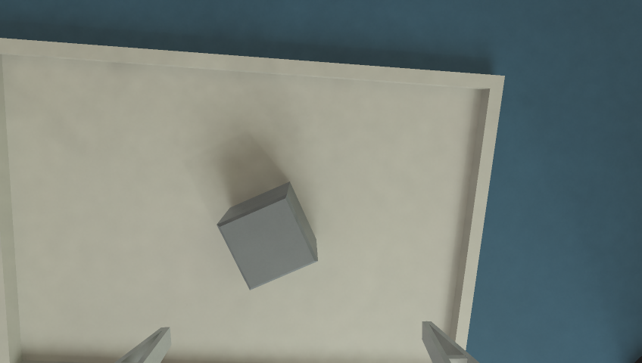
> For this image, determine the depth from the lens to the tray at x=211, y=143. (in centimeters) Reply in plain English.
23.1 cm.
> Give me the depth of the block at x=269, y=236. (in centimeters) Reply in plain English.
20.2 cm, roughly.
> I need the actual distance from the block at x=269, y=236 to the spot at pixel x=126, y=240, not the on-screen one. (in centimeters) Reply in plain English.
About 9.8 cm.
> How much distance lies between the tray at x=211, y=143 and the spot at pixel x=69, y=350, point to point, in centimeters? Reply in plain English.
Estimated: 16.0 cm.
